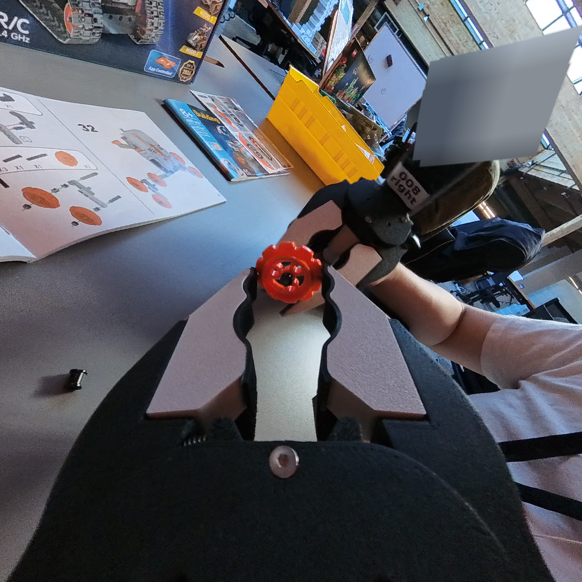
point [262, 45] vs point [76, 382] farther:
Point [262, 45]
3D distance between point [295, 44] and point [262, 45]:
50.1cm
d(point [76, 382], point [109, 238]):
9.9cm
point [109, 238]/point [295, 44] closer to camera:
Point [109, 238]
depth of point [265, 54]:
404.6cm
